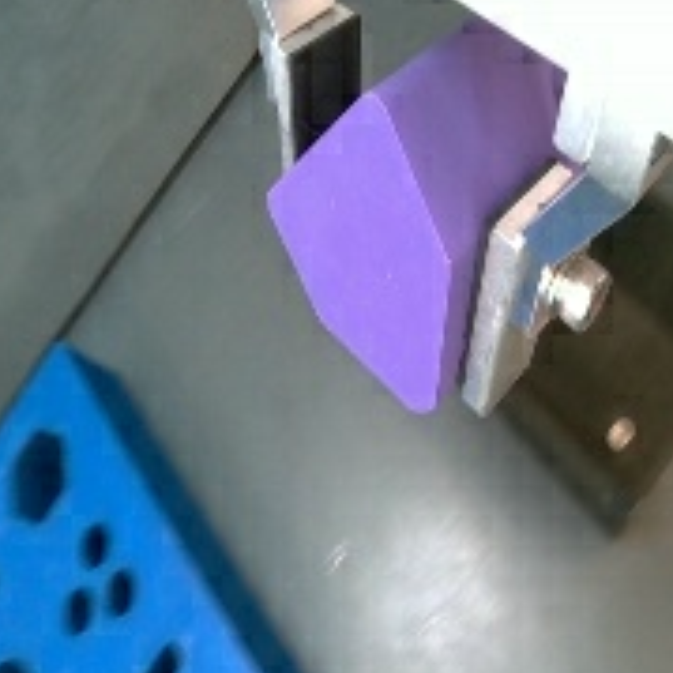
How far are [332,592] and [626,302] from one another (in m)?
0.191

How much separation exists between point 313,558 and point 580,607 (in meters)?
0.140

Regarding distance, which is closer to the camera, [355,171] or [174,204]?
[355,171]

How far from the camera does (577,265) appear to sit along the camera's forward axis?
9.8cm

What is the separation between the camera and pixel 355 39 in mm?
143

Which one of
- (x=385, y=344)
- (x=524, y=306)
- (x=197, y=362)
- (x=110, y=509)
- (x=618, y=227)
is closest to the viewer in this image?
(x=524, y=306)

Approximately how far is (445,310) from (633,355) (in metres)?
0.218

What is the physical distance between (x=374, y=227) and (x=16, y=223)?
0.362 meters

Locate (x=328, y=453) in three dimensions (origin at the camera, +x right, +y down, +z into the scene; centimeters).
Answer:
(-0.4, 5.0, 33.6)

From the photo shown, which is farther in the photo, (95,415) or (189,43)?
(189,43)

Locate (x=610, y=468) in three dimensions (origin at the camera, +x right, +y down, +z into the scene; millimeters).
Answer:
(132, 47, 275)

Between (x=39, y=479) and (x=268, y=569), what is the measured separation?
6.01 inches

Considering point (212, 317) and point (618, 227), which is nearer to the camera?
point (618, 227)

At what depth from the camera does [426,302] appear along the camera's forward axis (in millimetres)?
113

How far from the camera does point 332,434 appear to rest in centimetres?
33.9

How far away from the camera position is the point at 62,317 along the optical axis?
1.383 feet

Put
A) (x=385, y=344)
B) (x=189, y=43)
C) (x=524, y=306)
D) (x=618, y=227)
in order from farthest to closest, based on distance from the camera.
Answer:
(x=189, y=43)
(x=618, y=227)
(x=385, y=344)
(x=524, y=306)

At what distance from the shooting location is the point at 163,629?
0.948ft

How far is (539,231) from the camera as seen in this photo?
98mm

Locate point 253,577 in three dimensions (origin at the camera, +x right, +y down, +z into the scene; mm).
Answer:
(-47, 104, 333)

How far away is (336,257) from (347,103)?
0.034 metres

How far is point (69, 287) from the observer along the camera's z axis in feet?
1.375

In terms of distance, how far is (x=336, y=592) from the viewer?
31.4cm
